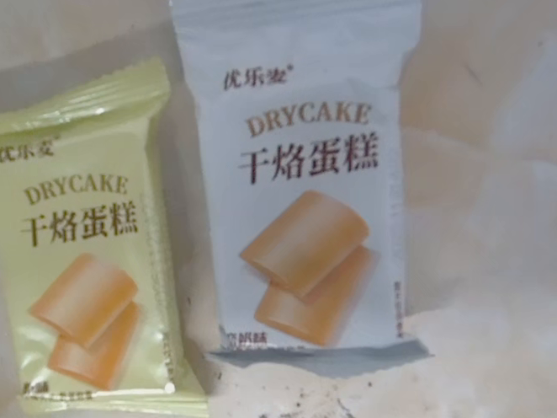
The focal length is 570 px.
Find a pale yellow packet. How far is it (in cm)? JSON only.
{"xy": [71, 160], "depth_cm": 13.7}
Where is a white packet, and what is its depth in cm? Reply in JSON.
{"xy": [296, 48], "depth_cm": 12.4}
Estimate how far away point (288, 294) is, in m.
0.13
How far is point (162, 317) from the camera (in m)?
0.14
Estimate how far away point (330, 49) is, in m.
0.12
